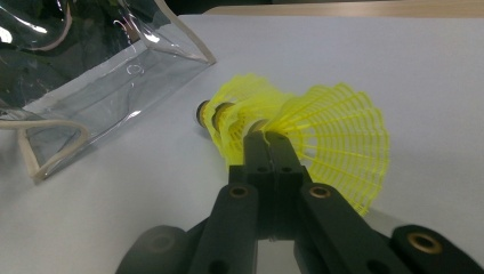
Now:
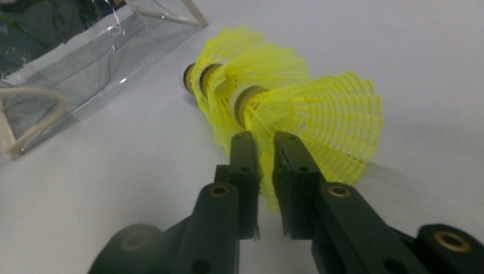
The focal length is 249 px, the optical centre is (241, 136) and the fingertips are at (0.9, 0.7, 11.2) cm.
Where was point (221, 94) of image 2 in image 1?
[231, 128]
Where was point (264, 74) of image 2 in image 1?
[269, 113]
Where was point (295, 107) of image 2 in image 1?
[303, 135]
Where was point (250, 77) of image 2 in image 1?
[257, 115]
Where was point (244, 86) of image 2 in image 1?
[253, 121]
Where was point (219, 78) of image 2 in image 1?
[232, 117]
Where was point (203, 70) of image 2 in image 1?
[216, 107]
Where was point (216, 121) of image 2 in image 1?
[227, 154]
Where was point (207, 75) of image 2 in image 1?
[219, 112]
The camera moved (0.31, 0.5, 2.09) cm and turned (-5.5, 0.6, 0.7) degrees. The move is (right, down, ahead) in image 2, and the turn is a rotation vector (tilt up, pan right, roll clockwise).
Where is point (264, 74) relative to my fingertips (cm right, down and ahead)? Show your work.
In image 1: (269, 113)
Lens distortion: small
Corrected for the turn = (269, 113) rotated by (5.5, -0.6, -0.7) degrees = (266, 88)
Parallax in y = 88 - 74 = 14 px
Pixels from centre = 88 - 136 = -48 px
Depth = (focal length * move down - pixels from centre * move ahead) / parallax = (249 * 0.5 - (-48) * 2.09) / 14 = (124.5 - (-100.32)) / 14 = 224.82 / 14 = 16.1 cm
Right of the camera = (x - centre x) * depth / focal length = (264 - 241) * 16.1 / 249 = 1.5 cm
Down from the camera = (y - centre y) * depth / focal length = (74 - 136) * 16.1 / 249 = -4.0 cm
From the fingertips = (right, down, depth) - fingertips = (1.5, -4.0, 16.1) - (0.9, 0.7, 11.2) = (0.6, -4.7, 4.9) cm
Would closing now pinch that exact spot? no
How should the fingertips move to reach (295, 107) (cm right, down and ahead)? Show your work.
In image 1: (303, 135)
Lens distortion: small
Corrected for the turn = (303, 135) rotated by (5.5, -0.6, -0.7) degrees = (300, 110)
Parallax in x = 300 - 295 = 5 px, too small to triangulate
Depth: about 14.4 cm
Right of the camera = (x - centre x) * depth / focal length = (295 - 241) * 14.4 / 249 = 3.1 cm
Down from the camera = (y - centre y) * depth / focal length = (107 - 136) * 14.4 / 249 = -1.7 cm
From the fingertips = (right, down, depth) - fingertips = (3.1, -1.7, 14.4) - (0.9, 0.7, 11.2) = (2.2, -2.4, 3.2) cm
Would closing now pinch that exact spot? no
